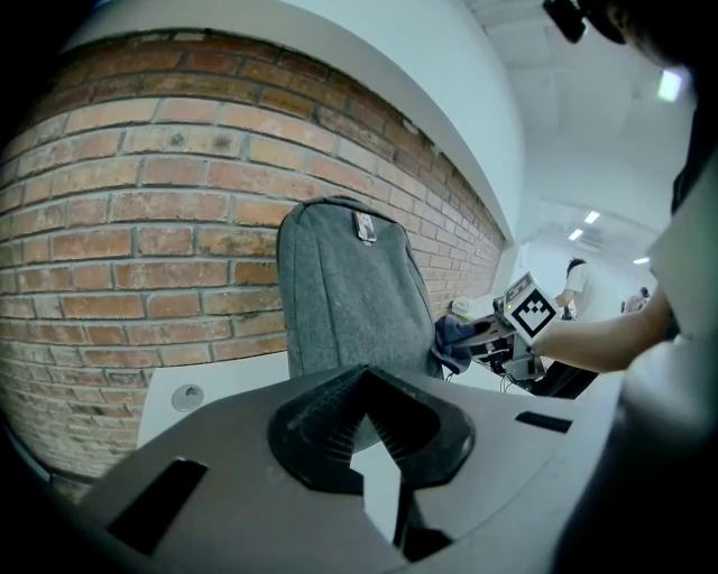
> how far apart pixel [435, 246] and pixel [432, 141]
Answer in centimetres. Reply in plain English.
Roughly 40.7 cm.
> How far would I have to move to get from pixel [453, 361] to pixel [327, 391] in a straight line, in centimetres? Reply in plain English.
Approximately 27.7 cm.
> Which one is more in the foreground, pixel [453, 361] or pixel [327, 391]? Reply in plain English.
I'd say pixel [327, 391].
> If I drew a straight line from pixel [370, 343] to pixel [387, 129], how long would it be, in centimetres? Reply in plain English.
Around 52.8 cm, point to point.
